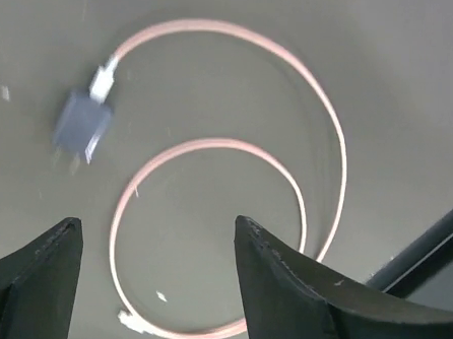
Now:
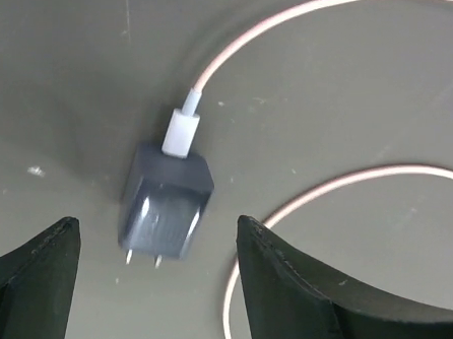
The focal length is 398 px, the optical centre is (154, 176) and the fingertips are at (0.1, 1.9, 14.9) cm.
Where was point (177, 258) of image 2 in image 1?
[85, 157]
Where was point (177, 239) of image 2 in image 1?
[87, 145]
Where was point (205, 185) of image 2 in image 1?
[111, 124]
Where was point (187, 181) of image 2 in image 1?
[100, 119]
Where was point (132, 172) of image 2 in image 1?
[65, 106]
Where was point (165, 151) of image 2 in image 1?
[90, 94]
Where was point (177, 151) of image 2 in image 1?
[98, 97]
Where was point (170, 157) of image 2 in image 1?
[92, 101]
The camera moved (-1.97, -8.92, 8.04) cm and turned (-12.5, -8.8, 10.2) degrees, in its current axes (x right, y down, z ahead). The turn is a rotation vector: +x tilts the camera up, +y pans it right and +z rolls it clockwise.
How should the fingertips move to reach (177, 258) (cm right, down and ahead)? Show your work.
Match in image 1: (85, 157)
Lens distortion: small
Without the rotation = (85, 157) rotated by (12.5, 8.8, -10.2) degrees = (135, 76)
Disparity in y = 76 - 258 = -182 px
Pixels from centre = 76 - 176 = -100 px
Depth = (focal length * move down - pixels from centre * move ahead) / disparity = (398 * (-8.92) - (-100) * 8.04) / (-182) = (-3550.16 - (-804)) / (-182) = -2746.16 / (-182) = 15.1 cm
Right of the camera = (x - centre x) * depth / focal length = (177 - 154) * 15.1 / 398 = 0.9 cm
Down from the camera = (y - centre y) * depth / focal length = (258 - 176) * 15.1 / 398 = 3.1 cm
From the fingertips = (right, down, depth) - fingertips = (0.9, 3.1, 15.1) - (0.1, 1.9, 14.9) = (0.8, 1.2, 0.2) cm
Between the fingers? yes
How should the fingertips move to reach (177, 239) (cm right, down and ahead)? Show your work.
Match in image 1: (87, 145)
Lens distortion: small
Without the rotation = (87, 145) rotated by (12.5, 8.8, -10.2) degrees = (135, 64)
Disparity in y = 64 - 239 = -175 px
Pixels from centre = 64 - 176 = -112 px
Depth = (focal length * move down - pixels from centre * move ahead) / disparity = (398 * (-8.92) - (-112) * 8.04) / (-175) = (-3550.16 - (-900.48)) / (-175) = -2649.68 / (-175) = 15.1 cm
Right of the camera = (x - centre x) * depth / focal length = (177 - 154) * 15.1 / 398 = 0.9 cm
Down from the camera = (y - centre y) * depth / focal length = (239 - 176) * 15.1 / 398 = 2.4 cm
From the fingertips = (right, down, depth) - fingertips = (0.9, 2.4, 15.1) - (0.1, 1.9, 14.9) = (0.8, 0.5, 0.2) cm
Between the fingers? yes
